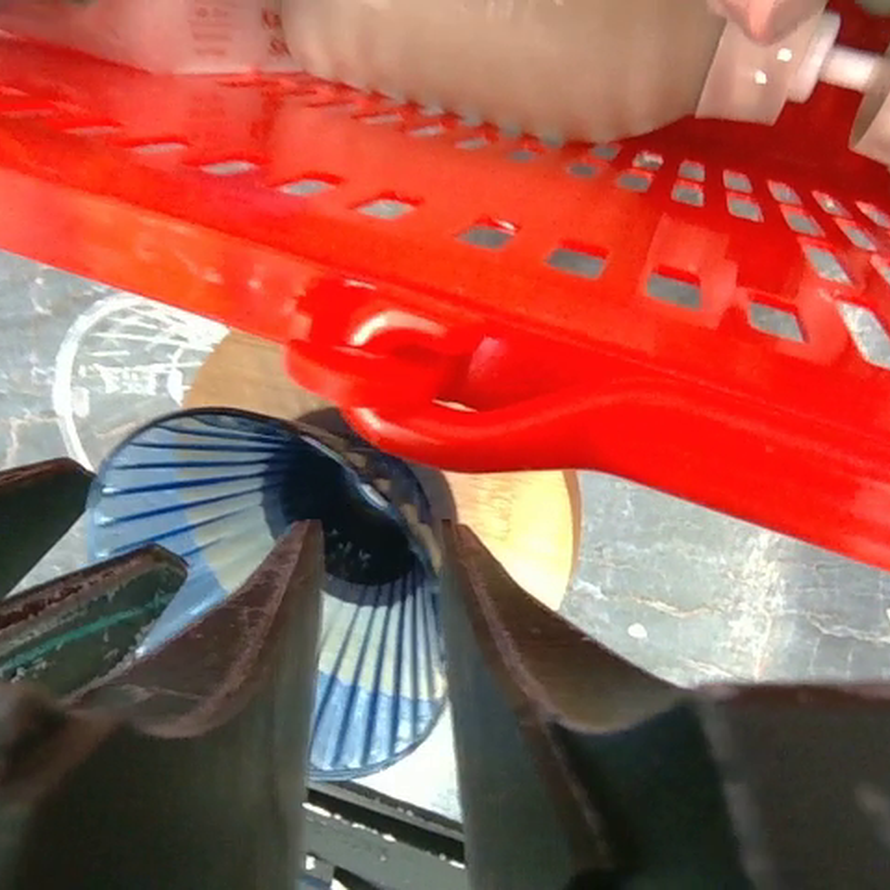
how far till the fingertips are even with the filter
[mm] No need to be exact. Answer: 44
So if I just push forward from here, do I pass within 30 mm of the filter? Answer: no
